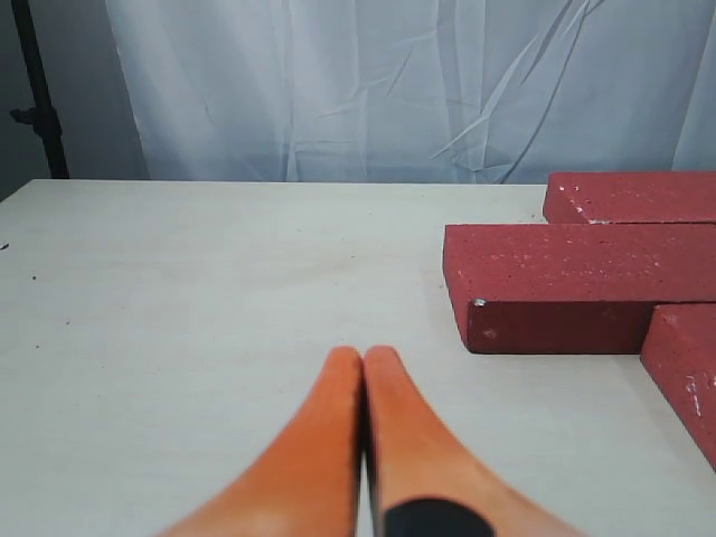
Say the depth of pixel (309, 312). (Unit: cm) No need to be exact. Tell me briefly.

46cm, roughly.

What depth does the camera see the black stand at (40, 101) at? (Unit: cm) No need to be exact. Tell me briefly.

Around 71cm.

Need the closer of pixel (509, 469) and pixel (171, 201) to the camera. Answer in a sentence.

Pixel (509, 469) is closer.

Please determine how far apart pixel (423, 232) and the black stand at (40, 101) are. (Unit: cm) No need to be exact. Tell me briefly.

Roughly 52cm.

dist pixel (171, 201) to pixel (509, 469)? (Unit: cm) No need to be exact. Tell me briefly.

Best guess: 49cm.

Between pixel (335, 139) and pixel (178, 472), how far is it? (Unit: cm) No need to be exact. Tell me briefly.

Straight line: 48cm.

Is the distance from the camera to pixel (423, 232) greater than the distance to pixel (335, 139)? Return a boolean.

False

